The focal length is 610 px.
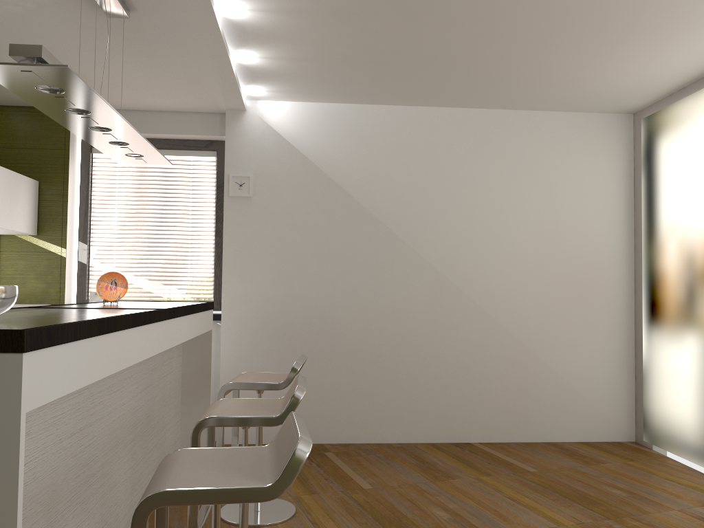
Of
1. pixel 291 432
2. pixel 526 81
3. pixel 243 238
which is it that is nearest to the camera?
pixel 291 432

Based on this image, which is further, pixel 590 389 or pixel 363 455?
pixel 590 389

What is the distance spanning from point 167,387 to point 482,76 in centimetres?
300

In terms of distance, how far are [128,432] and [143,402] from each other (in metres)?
0.28

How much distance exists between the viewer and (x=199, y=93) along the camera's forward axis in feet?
14.8

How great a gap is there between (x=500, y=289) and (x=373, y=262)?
1072 mm

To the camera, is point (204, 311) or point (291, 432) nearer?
point (291, 432)

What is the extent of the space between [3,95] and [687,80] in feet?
16.5

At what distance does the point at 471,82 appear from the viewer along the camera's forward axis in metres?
4.44

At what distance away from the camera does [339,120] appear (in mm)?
4980

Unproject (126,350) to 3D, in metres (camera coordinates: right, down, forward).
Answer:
(-0.82, 0.31, 2.22)

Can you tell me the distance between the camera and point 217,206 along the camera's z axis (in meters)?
5.14

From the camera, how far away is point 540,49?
382 centimetres

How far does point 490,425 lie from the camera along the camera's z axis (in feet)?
16.3

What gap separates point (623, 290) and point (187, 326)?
11.9ft

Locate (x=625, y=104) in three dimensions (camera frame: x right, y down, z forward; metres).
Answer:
(2.21, -1.29, 4.93)

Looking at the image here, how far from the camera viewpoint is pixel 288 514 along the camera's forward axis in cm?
330

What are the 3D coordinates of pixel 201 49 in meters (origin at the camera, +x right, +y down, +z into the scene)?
(-0.90, -1.29, 3.67)

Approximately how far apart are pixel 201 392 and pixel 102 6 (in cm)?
252

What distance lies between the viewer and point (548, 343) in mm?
5044

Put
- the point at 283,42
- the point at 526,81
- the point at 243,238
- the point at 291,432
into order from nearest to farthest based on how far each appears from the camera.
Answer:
the point at 291,432 → the point at 283,42 → the point at 526,81 → the point at 243,238

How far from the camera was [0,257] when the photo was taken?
4.84 m

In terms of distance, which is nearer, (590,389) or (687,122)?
(687,122)
